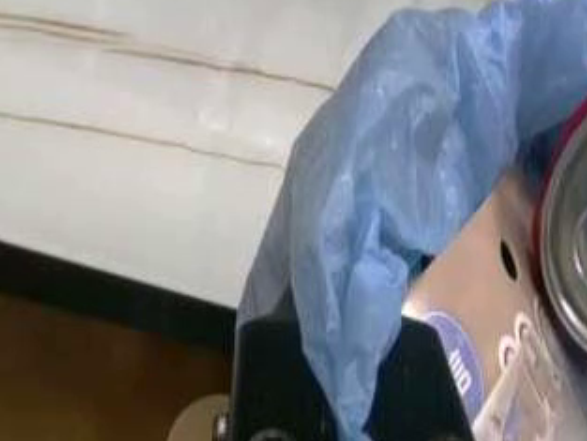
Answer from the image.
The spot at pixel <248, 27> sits 52.3 cm from the camera.
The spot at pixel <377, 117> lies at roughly 12.3 cm from the camera.
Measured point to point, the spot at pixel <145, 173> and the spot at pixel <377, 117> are 26.2 cm apart.
